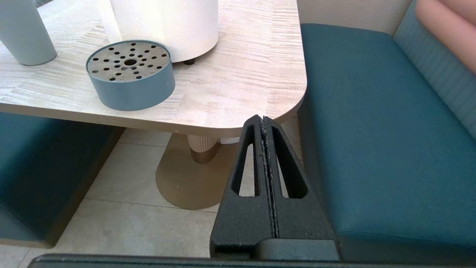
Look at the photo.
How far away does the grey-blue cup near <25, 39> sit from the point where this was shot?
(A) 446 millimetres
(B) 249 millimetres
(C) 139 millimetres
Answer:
(A)
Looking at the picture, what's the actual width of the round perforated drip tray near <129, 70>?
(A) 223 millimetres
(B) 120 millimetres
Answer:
(B)
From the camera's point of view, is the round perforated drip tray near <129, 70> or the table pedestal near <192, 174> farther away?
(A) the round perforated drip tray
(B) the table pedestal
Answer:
(B)
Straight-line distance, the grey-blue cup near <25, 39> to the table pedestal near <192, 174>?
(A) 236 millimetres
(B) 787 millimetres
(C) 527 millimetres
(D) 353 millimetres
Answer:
(B)
